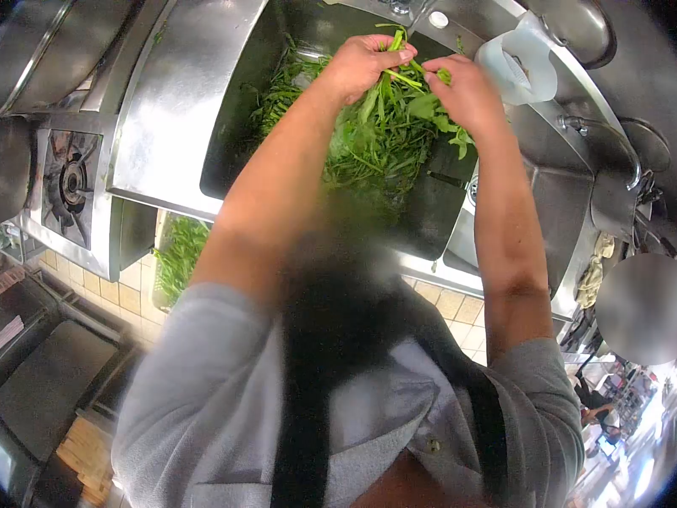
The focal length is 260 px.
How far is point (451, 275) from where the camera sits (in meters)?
0.529

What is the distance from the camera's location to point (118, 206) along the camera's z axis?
1.459ft

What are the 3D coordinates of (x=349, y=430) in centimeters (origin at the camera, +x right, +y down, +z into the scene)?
(0.8, 11.8, 14.5)

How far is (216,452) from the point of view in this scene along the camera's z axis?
106 mm

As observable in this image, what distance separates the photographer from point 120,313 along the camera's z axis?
1.330 meters

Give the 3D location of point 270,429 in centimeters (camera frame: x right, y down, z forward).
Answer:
(-4.0, 10.6, 12.8)

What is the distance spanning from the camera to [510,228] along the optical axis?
10.17 inches

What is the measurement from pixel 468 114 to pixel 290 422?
0.352 metres

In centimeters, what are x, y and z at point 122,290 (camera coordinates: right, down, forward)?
(-140.4, 23.9, 125.2)

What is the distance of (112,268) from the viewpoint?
47.8 centimetres

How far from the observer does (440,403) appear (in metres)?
0.169

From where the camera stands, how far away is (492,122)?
240mm

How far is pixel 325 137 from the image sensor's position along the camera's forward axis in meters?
0.271
